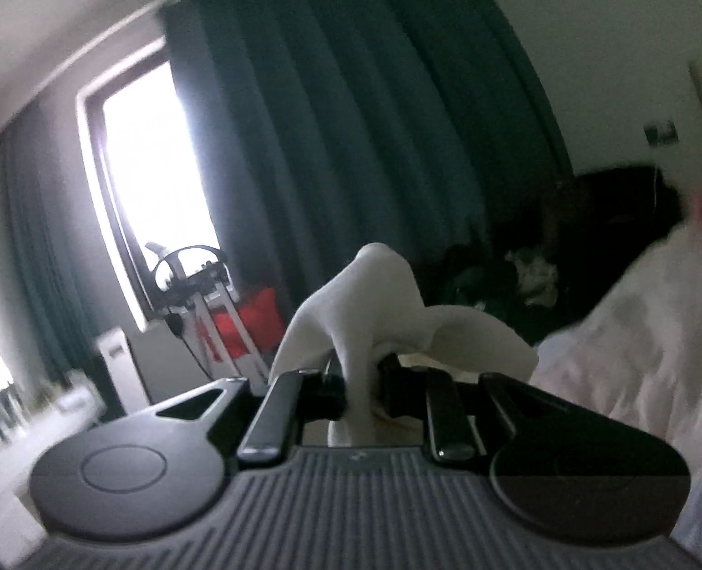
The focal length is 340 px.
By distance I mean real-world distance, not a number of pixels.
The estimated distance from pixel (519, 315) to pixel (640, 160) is 1.0 meters.
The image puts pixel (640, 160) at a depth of 1.0 meters.
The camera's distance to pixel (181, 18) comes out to 1.2 meters.
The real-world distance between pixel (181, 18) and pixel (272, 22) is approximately 0.5 meters.
